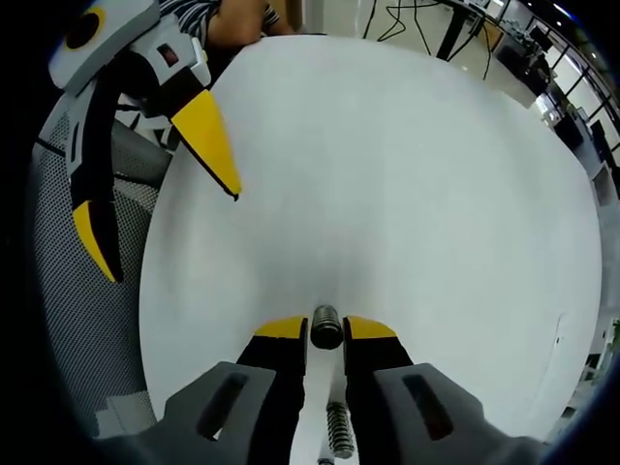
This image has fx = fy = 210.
depth excess of the surface at (181, 170) over the small coiled spring @ (327, 327) ... 7.6 cm
depth excess of the surface at (182, 172) over the surface at (304, 337) ... 8.7 cm
the surface at (440, 260) depth value ... 14.7 cm
depth at the surface at (345, 275) ... 14.6 cm
camera depth of the surface at (418, 329) ... 13.4 cm
viewer distance to the surface at (182, 304) ... 14.0 cm
